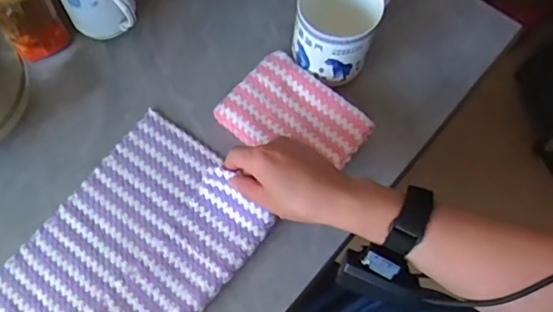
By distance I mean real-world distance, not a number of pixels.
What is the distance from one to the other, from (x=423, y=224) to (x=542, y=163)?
891 millimetres

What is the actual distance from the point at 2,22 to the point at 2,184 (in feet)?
0.56

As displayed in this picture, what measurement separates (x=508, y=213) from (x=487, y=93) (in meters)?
0.30

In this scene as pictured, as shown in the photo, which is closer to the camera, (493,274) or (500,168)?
(493,274)

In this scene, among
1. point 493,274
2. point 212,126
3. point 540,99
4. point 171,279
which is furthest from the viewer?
point 540,99

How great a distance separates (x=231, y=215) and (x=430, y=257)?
0.20 meters

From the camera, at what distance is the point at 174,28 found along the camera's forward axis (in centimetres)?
60.1

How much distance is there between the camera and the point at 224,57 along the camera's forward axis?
0.59 m

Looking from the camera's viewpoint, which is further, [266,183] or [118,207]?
[118,207]

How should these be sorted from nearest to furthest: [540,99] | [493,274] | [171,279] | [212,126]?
[493,274] → [171,279] → [212,126] → [540,99]

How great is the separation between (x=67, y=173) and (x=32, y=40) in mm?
153

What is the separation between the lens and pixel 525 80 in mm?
1126

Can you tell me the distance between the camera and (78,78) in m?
0.57

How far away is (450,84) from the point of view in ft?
1.93

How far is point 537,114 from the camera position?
113.5 cm

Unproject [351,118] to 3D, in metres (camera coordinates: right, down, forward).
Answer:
(0.076, -0.038, 0.530)

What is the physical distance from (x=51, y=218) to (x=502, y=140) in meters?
1.01

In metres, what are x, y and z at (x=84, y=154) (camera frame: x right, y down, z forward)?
(-0.212, -0.001, 0.535)

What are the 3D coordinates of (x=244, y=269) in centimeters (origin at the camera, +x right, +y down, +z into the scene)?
(-3.3, 11.6, 50.0)

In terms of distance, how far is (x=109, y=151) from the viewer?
0.54 m

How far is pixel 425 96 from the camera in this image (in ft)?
1.90

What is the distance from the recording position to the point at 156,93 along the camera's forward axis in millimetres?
567

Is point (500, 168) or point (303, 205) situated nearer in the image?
point (303, 205)
